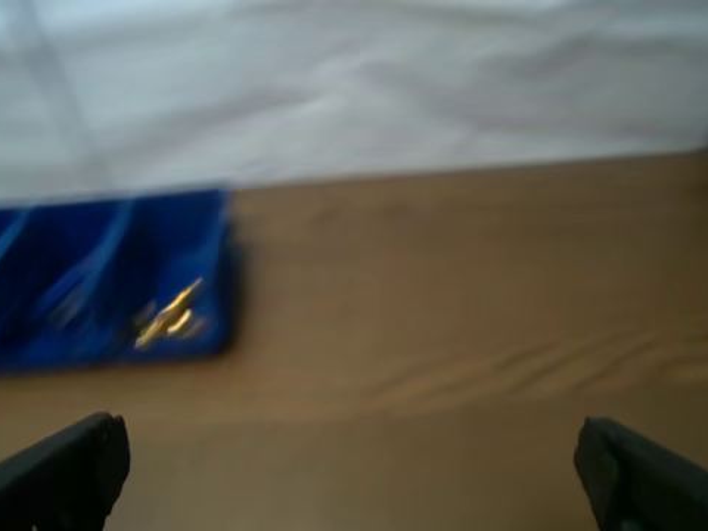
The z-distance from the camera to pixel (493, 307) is 45.1 centimetres.
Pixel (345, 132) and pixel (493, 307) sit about 26.9 centimetres from each other.
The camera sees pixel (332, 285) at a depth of 48.3 centimetres.
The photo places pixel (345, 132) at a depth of 57.0 centimetres.
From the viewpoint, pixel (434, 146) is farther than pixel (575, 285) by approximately 13.0 centimetres.
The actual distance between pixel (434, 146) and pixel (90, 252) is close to 40.7 centimetres.
